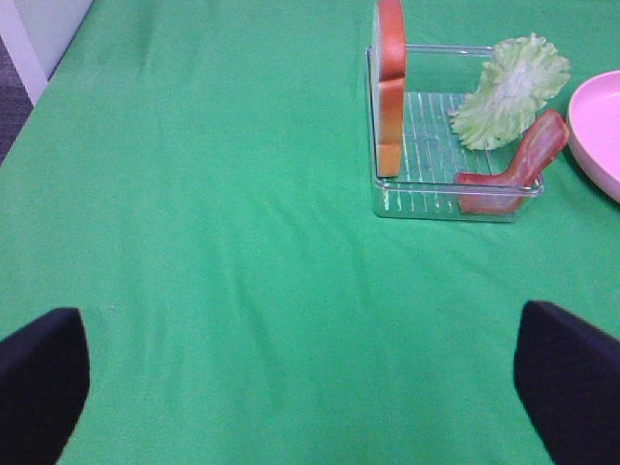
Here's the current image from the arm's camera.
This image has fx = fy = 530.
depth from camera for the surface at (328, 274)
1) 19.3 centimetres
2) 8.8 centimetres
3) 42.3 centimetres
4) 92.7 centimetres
3
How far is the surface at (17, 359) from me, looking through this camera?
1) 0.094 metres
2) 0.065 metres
1
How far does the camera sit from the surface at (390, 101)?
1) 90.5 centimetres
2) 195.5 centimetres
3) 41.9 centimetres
3
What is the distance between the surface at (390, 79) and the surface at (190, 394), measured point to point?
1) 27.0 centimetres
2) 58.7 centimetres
1
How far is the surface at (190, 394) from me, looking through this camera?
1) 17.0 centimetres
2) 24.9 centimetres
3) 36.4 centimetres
3
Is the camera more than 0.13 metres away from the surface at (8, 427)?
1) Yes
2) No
2
